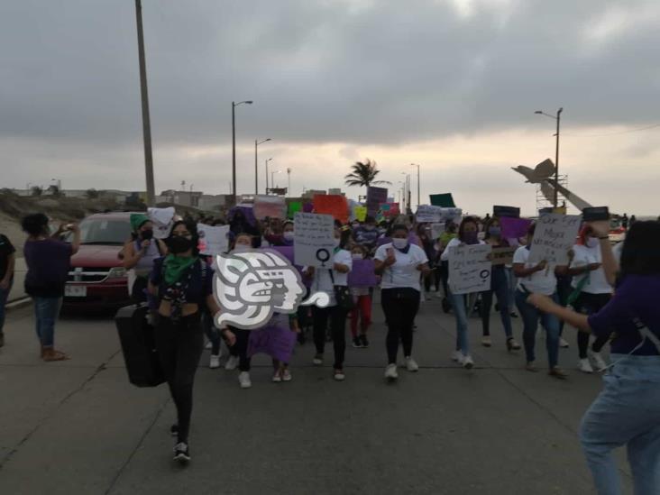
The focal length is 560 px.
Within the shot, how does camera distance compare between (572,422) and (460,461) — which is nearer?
(460,461)

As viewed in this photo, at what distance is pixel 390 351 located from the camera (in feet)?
20.3

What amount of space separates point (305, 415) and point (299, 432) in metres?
0.44

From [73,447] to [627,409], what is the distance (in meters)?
3.80

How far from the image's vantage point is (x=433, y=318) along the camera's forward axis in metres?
10.1

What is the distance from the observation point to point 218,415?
498cm

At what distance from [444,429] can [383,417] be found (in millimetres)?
566

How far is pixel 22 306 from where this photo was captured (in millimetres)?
10516

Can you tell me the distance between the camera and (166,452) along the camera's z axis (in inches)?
164

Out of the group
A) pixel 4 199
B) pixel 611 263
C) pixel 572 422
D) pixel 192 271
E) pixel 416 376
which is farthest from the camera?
pixel 4 199

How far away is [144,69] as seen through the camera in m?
15.5

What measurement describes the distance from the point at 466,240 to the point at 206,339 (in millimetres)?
3971

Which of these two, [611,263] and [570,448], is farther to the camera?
[570,448]

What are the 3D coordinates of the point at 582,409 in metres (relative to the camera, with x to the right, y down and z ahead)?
(2.36, 1.51, 5.20)

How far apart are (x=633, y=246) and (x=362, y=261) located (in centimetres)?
527

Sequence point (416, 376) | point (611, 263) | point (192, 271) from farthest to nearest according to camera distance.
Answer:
1. point (416, 376)
2. point (192, 271)
3. point (611, 263)

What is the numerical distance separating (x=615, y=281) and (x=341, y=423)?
2597 millimetres

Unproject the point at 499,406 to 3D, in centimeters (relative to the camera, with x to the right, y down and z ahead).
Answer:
(161, 150, 528)

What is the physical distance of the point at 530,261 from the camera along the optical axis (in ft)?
20.3

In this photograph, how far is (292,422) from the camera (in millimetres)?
4828

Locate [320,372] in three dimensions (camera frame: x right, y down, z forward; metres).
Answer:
(-0.11, 1.45, 6.46)

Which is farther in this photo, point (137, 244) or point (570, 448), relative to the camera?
point (137, 244)

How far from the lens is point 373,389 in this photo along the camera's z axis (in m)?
5.78
